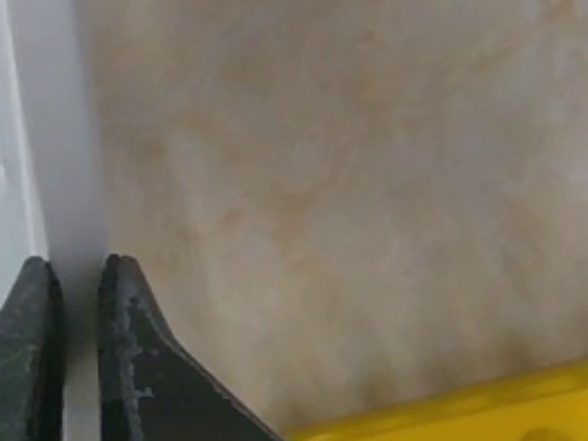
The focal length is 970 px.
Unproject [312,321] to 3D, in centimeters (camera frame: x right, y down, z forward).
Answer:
(0.7, 4.5, 44.9)

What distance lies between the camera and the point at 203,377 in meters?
0.098

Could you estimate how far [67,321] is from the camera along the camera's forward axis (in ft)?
0.365

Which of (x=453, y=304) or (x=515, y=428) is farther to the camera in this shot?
(x=453, y=304)

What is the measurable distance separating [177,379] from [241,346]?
0.374 m

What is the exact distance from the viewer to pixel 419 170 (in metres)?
0.423

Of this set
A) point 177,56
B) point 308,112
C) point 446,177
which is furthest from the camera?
point 177,56

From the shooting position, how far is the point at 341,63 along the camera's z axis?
0.438 meters

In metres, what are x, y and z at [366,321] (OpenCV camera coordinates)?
(0.029, 0.043, 0.437)

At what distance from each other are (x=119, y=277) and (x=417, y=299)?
0.307 m

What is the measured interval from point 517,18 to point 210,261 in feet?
0.589

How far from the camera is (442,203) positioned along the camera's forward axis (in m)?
0.419

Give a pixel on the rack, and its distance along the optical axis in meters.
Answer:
[553, 437], 0.312 meters

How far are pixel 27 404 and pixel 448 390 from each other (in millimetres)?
346

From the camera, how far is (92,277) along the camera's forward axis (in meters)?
0.134

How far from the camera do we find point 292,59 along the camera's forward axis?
450mm

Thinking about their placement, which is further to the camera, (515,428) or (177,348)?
(515,428)

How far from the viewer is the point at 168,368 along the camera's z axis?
0.099 m
